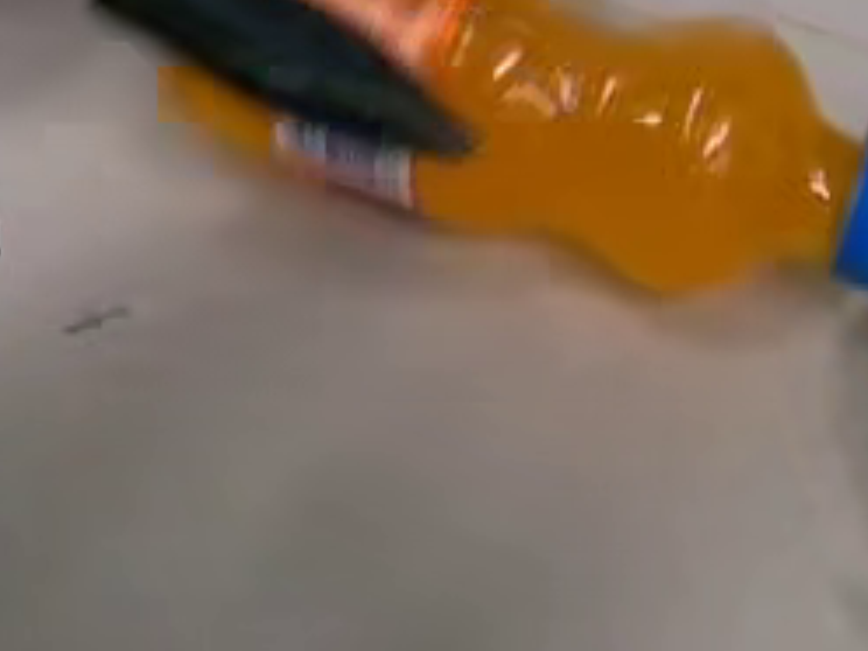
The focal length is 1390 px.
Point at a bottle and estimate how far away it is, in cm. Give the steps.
Position in the image: (663, 148)
Edges: (519, 233), (598, 8)
Size in the image = √((598 − 519)² + (233 − 8)²) = 238 px
Actual size ≈ 4.6 cm
Distance from the camera = focal length × actual size / size in the image = 1390 × 4.6 / 238 = 26.9 cm
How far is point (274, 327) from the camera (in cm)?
24.9
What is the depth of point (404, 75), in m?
0.255
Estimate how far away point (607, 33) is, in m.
0.264
